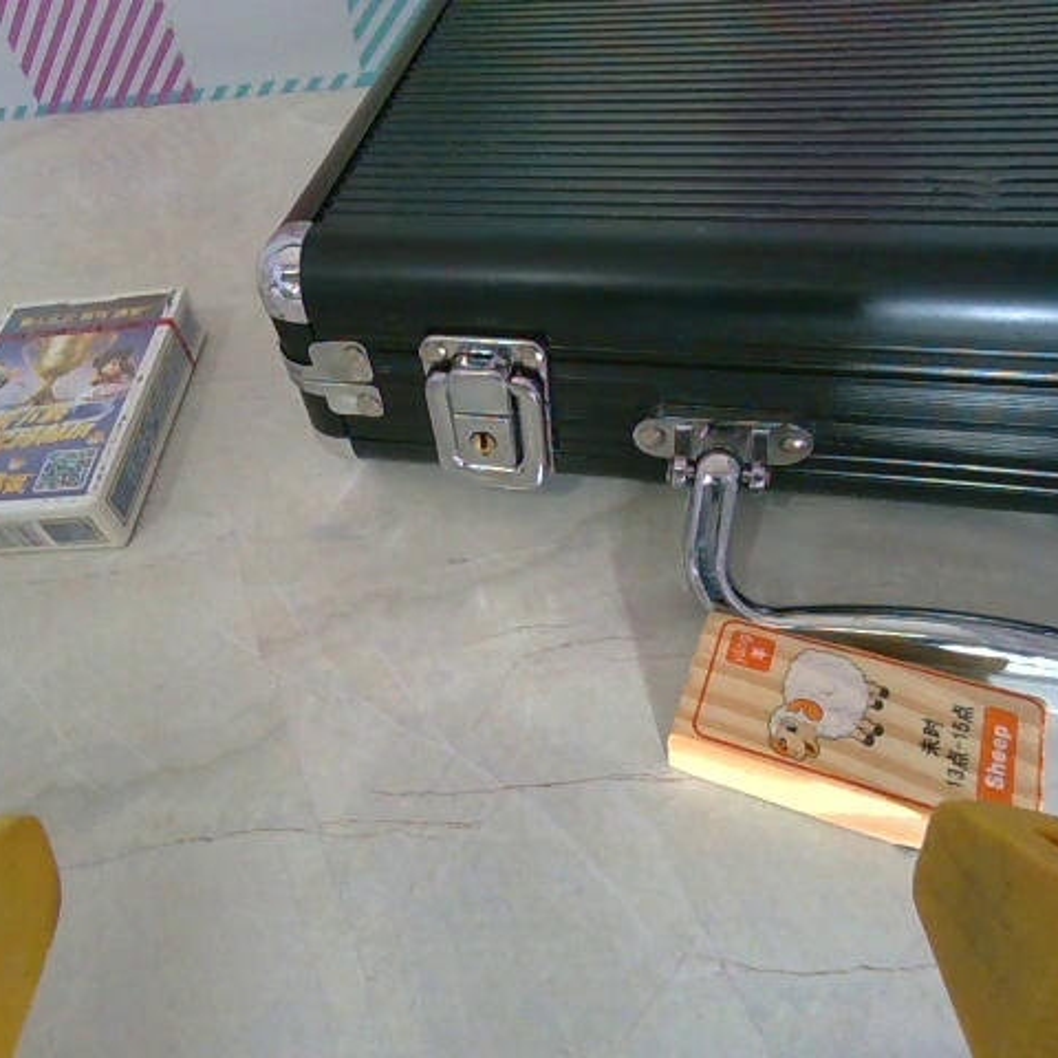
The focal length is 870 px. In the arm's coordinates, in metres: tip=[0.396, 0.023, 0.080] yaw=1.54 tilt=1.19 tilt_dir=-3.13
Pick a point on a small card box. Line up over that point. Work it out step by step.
Small card box: pixel (54, 419)
Spot straight below the gripper: (530, 1011)
Offset right in the picture ≈ -0.119 m
Offset up in the picture ≈ 0.140 m
Picture right, in the arm's axes = (cos(yaw), sin(yaw)) = (cos(1.54), sin(1.54)) = (0.031, 1.000)
Picture up, in the arm's axes = (-sin(yaw), cos(yaw)) = (-1.000, 0.031)
Move = offset right × picture right + offset up × picture up = -0.119 × (0.031, 1.000) + 0.140 × (-1.000, 0.031) = (-0.144, -0.115) m
Goal = tip + move = (0.396, 0.023) + (-0.144, -0.115) = (0.252, -0.092) m
Distance to move = √((-0.144)² + (-0.115)²) = 0.184 m
Lined up before the move (within 0.02 m)? 0.184 ≥ 0.02, so no
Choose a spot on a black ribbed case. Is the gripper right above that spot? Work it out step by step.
Black ribbed case: pixel (768, 219)
Spot straight below the gripper: (530, 1011)
Offset right in the picture ≈ 0.055 m
Offset up in the picture ≈ 0.116 m
Picture right, in the arm's axes = (cos(yaw), sin(yaw)) = (cos(1.54), sin(1.54)) = (0.031, 1.000)
Picture up, in the arm's axes = (-sin(yaw), cos(yaw)) = (-1.000, 0.031)
Move = offset right × picture right + offset up × picture up = 0.055 × (0.031, 1.000) + 0.116 × (-1.000, 0.031) = (-0.114, 0.059) m
Goal = tip + move = (0.396, 0.023) + (-0.114, 0.059) = (0.282, 0.082) m
Distance to move = √((-0.114)² + 0.059²) = 0.128 m
Lined up (within 0.02 m)? 0.128 ≥ 0.02, so no
